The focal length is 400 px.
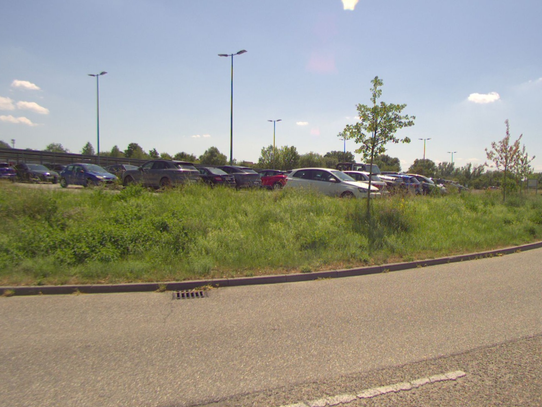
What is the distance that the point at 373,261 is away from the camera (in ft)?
25.6

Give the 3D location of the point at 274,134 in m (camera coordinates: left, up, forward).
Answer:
(-0.67, 10.68, 65.21)

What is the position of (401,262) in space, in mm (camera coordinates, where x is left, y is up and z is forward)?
(-2618, -1137, 7923)

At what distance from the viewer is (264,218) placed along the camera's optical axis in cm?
998

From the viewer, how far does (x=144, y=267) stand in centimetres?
690

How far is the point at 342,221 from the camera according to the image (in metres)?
10.0

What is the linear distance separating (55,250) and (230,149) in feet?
81.3

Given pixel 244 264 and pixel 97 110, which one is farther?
pixel 97 110

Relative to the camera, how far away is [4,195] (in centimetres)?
961

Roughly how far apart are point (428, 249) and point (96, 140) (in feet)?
127

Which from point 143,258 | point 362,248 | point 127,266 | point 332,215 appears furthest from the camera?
point 332,215

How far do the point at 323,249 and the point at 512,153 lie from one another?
59.9 ft

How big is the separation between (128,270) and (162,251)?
3.80 ft

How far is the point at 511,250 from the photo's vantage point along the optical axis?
982 cm

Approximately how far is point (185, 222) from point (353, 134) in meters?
5.49

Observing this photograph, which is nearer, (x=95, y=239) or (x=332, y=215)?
(x=95, y=239)

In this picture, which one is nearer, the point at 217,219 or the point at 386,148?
the point at 217,219

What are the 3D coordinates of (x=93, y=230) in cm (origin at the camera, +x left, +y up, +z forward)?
(324, -47, 775)

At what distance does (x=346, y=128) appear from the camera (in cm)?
1060

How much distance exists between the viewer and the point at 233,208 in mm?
10033

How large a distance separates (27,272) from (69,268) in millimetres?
585

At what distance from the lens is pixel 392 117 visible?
1083 centimetres

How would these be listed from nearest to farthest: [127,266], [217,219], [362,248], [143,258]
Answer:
[127,266], [143,258], [362,248], [217,219]
